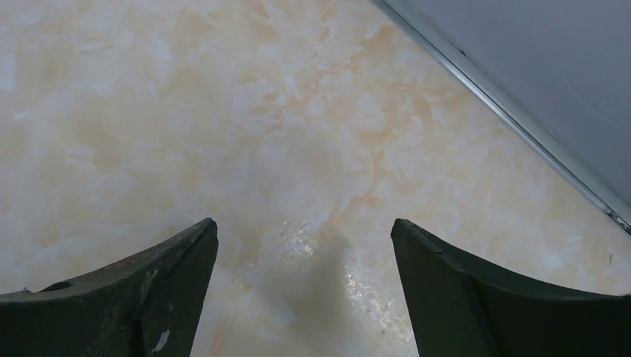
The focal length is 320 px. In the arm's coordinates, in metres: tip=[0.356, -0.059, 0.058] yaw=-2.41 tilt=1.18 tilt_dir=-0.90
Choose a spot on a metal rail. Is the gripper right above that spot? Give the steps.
Metal rail: pixel (506, 111)
Going straight down, the gripper lands at: (296, 236)
Gap right in the image ≈ 0.161 m
Gap up in the image ≈ 0.100 m
Image right, in the arm's axes = (cos(yaw), sin(yaw)) = (cos(-2.41), sin(-2.41)) = (-0.744, -0.668)
Image up, in the arm's axes = (-sin(yaw), cos(yaw)) = (0.668, -0.744)
Move = gap right · image right + gap up · image up = 0.161 · (-0.744, -0.668) + 0.100 · (0.668, -0.744) = (-0.053, -0.182) m
Target = tip + move = (0.356, -0.059) + (-0.053, -0.182) = (0.303, -0.241) m
Distance to move = √((-0.053)² + (-0.182)²) = 0.190 m
Lined up (within 0.02 m)? 0.190 ≥ 0.02, so no
